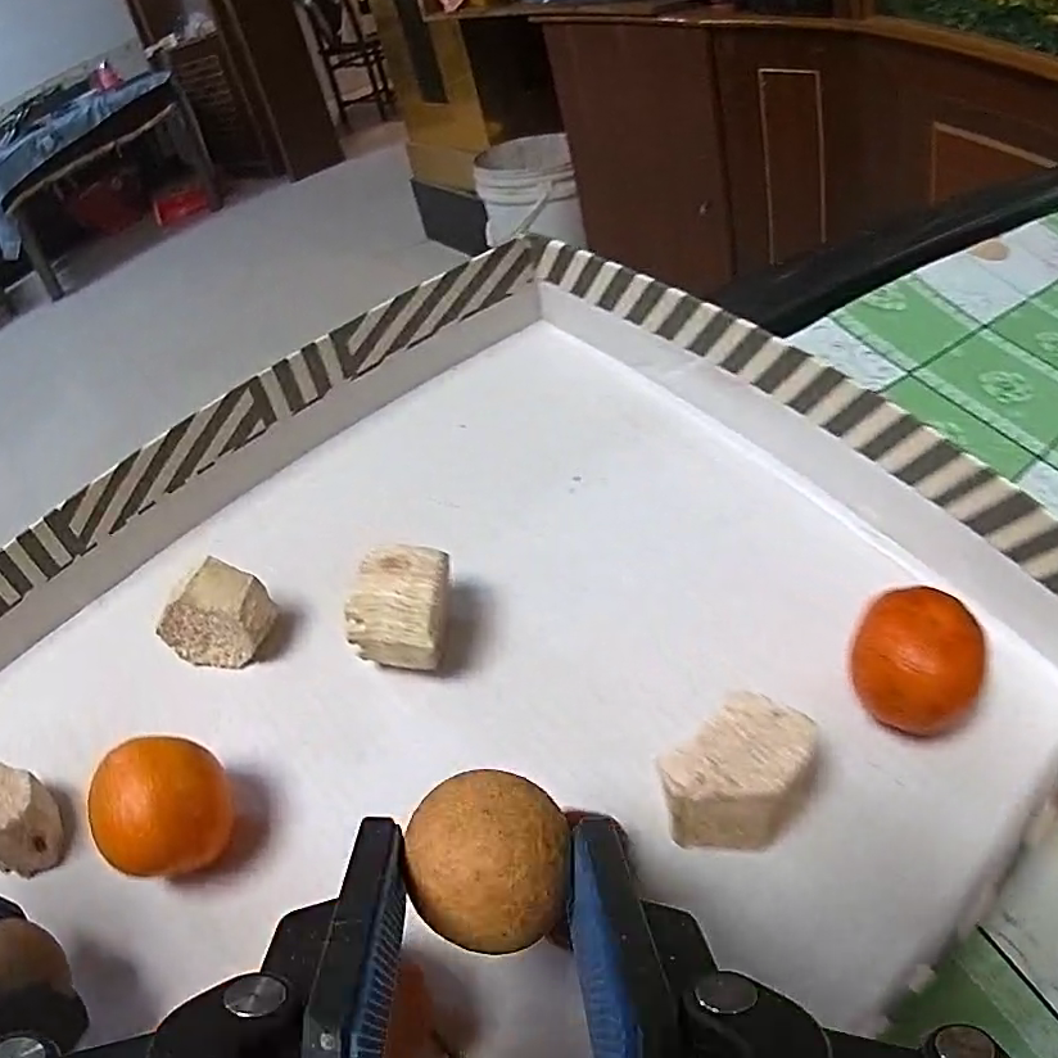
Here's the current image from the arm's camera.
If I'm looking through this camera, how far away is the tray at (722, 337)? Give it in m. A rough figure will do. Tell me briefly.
The tray at (722, 337) sits 0.20 m from the camera.
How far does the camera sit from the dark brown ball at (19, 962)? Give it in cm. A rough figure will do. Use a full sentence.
From the lens, the dark brown ball at (19, 962) is about 13 cm away.
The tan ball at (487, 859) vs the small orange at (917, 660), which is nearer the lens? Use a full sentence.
Of the tan ball at (487, 859) and the small orange at (917, 660), the shallower in depth is the tan ball.
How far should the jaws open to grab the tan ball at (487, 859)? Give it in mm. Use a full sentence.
The real width of the tan ball at (487, 859) is roughly 24 mm.
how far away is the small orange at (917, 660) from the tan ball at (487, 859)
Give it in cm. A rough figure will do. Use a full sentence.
distance from the tan ball at (487, 859) to the small orange at (917, 660) is roughly 10 cm
